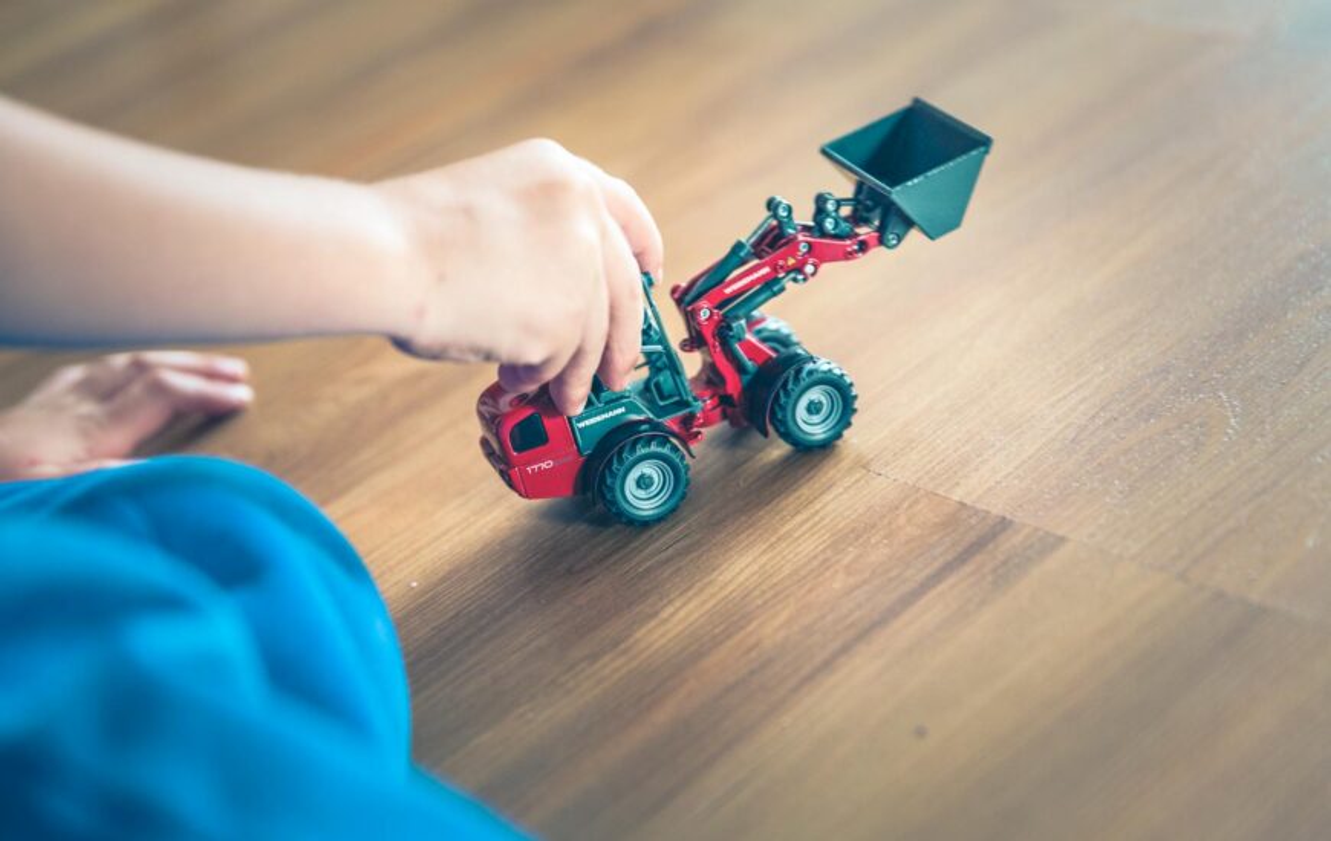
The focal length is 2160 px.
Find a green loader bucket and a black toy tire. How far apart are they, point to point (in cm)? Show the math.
Green loader bucket: pixel (915, 164), depth ≈ 64.6 cm
Black toy tire: pixel (643, 480), depth ≈ 63.1 cm
Difference in the image plane ≈ 12.4 cm
Depth difference = 64.6 - 63.1 = 1.5 cm
Total distance = sqrt(difference in the image plane^2 + depth difference^2) = sqrt(12.4^2 + 1.5^2) = 12.5 cm
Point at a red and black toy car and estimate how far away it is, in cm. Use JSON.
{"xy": [738, 334], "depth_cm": 63.5}
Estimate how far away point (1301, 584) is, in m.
0.564
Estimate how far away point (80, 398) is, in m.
0.746
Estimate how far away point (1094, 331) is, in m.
0.675
